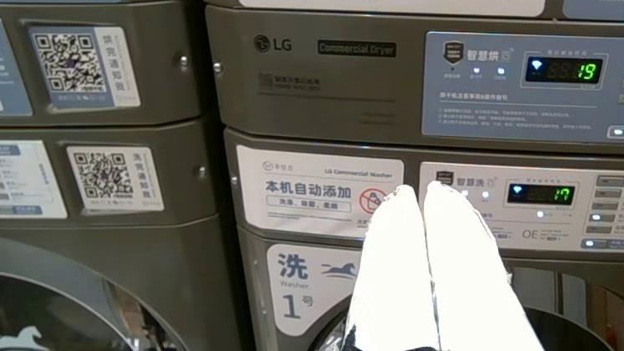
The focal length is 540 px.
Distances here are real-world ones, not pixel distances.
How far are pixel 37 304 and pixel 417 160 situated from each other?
58.8 cm

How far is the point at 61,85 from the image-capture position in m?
0.637

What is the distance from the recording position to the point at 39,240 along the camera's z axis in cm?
73.7

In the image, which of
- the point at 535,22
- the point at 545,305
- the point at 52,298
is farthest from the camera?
the point at 52,298

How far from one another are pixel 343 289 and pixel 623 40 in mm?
413

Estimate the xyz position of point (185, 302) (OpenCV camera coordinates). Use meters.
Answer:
(-0.174, 0.177, 0.772)

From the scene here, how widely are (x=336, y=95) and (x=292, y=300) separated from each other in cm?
28.5

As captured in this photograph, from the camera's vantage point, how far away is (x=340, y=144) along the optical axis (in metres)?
0.592

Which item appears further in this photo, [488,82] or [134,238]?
[134,238]

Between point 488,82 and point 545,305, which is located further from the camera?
point 545,305

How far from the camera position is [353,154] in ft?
1.943

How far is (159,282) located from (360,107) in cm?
38.3

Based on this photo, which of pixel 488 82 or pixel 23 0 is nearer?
pixel 488 82

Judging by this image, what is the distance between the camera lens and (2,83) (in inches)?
25.18

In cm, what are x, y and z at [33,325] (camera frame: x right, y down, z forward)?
(-40.5, 22.1, 83.3)

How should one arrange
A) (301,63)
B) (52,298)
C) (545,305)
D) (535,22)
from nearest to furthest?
(535,22) < (301,63) < (545,305) < (52,298)

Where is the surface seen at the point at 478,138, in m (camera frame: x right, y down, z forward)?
(0.171, -0.038, 0.551)

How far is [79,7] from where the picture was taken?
594 mm

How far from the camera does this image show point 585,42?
0.488 m

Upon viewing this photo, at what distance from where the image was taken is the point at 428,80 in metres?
0.535

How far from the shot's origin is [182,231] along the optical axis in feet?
2.353

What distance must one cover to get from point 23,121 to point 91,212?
12.9cm

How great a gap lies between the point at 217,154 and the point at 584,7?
0.438 meters
